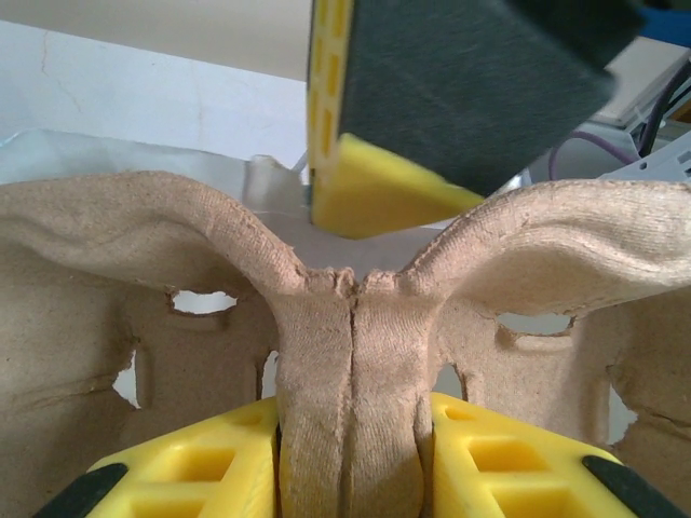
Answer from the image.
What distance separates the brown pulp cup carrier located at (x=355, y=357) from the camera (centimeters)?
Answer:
Depth: 7 cm.
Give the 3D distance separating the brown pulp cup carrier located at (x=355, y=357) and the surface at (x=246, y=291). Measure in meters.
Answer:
~0.04 m
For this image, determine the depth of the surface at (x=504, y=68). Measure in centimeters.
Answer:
Approximately 7 cm.
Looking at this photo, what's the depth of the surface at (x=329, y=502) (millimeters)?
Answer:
68 mm.
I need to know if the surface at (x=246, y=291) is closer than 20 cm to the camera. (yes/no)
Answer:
Yes.
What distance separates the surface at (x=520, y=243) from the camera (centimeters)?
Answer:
Somewhere near 7 cm.
